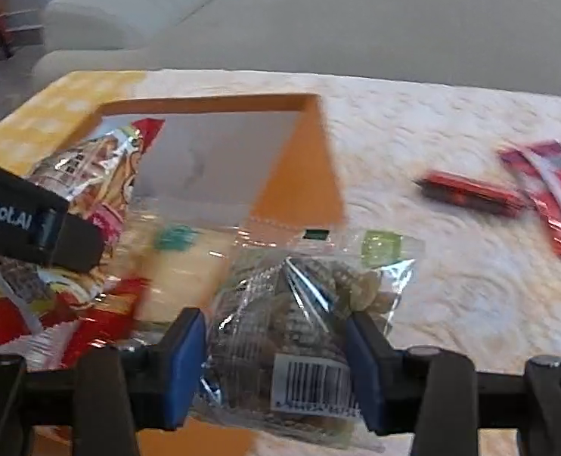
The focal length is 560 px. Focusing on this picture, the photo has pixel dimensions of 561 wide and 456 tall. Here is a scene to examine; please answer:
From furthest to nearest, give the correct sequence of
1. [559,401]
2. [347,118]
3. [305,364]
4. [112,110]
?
[347,118] → [112,110] → [305,364] → [559,401]

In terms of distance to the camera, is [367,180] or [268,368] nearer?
[268,368]

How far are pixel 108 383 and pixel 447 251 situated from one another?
0.373 m

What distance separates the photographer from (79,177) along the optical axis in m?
0.218

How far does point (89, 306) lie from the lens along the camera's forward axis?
0.200m

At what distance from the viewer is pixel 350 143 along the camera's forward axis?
1.823 ft

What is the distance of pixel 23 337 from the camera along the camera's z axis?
0.714ft

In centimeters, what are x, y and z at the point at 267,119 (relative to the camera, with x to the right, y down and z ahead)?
(-1.0, -8.4, 43.9)

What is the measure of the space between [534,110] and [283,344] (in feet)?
1.603

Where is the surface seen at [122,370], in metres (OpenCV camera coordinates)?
(-0.026, 0.024, 0.090)

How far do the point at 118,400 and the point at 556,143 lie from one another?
0.497m

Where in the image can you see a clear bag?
(294, 322)

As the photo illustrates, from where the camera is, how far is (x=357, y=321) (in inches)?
5.09

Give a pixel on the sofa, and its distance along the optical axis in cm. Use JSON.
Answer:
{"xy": [438, 12], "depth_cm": 73.8}

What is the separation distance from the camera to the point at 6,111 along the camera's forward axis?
6.545 ft

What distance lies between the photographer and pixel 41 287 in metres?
0.205

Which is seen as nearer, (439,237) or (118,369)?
(118,369)

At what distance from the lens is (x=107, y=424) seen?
0.071 meters
